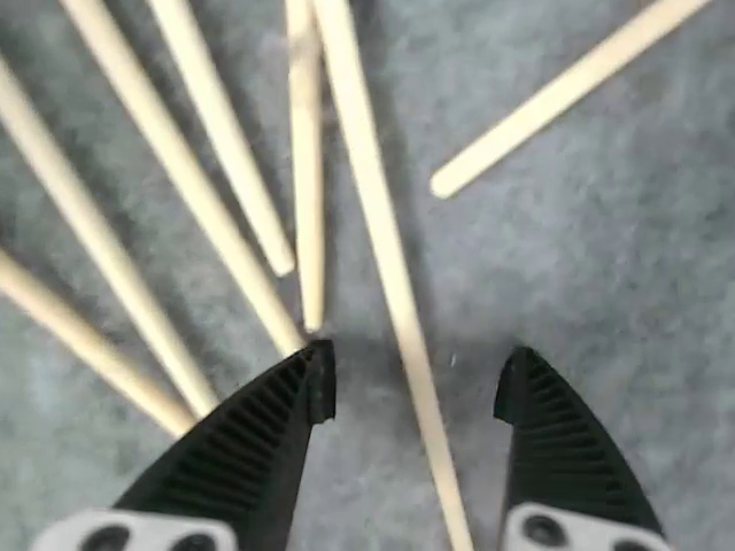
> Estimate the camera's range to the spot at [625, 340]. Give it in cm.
13.0 cm
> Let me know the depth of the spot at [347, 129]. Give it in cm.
10.1 cm
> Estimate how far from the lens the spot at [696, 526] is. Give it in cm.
15.1 cm
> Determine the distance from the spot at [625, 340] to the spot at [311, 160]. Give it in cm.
8.9 cm
